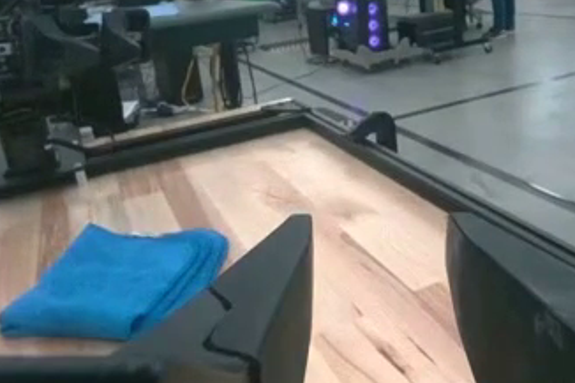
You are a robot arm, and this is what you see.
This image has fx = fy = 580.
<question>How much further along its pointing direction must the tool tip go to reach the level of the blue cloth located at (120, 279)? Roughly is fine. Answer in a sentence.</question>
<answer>The blue cloth located at (120, 279) lies ahead of the gripper tips, along the gripper axis, by 294 millimeters.</answer>
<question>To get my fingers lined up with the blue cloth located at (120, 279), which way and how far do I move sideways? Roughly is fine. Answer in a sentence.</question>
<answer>The left/right displacement of the blue cloth located at (120, 279) relative to the tool tip is 175 millimeters left.</answer>
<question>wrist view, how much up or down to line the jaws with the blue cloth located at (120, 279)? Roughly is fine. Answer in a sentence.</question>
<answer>The gripper's vertical error to the blue cloth located at (120, 279), expressed in its own frame, is 214 millimeters down.</answer>
